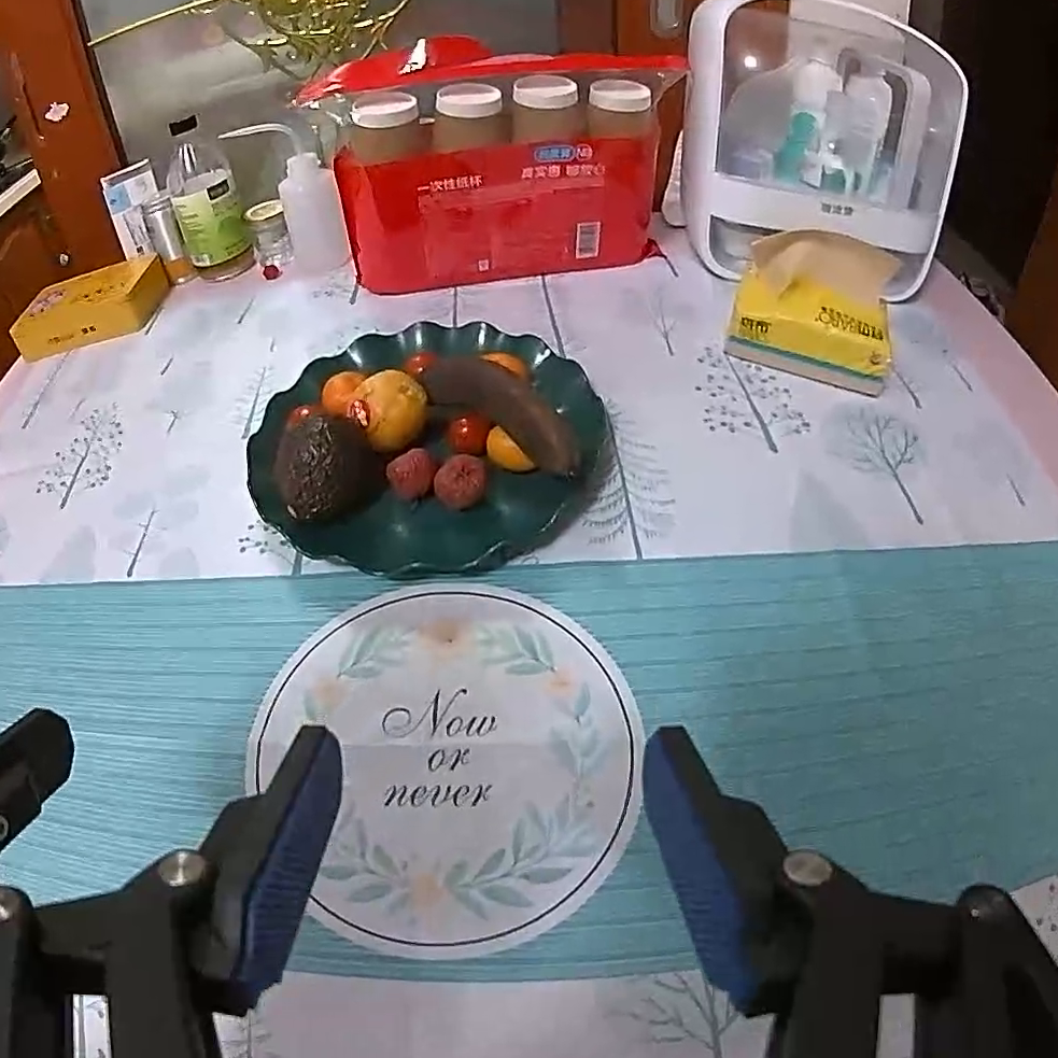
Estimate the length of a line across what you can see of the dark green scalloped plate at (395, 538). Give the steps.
Actual size: about 24.1 cm
Opposite edges: (248, 464), (606, 434)
Size in the image = sqrt((606 - 248)^2 + (464 - 434)^2) = 359 px
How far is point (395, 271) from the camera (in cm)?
56.0
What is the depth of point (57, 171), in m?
0.590
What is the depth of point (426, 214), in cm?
50.9
